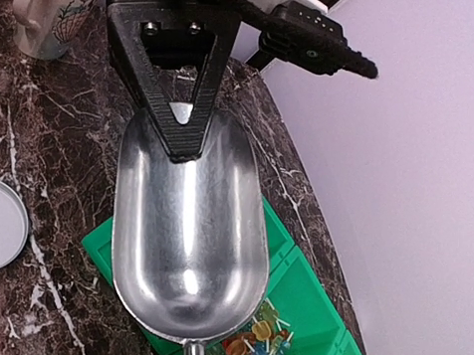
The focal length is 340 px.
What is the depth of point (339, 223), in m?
0.601
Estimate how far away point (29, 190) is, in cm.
29.1
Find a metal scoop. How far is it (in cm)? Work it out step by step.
Location: (190, 260)
Endpoints: (115, 282), (266, 282)
Apparent span = 266 - 115 = 151 px
Actual span ~ 6.4 cm
Depth = focal length * actual span / apparent span = 340 * 6.4 / 151 = 14.4 cm
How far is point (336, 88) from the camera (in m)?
0.609
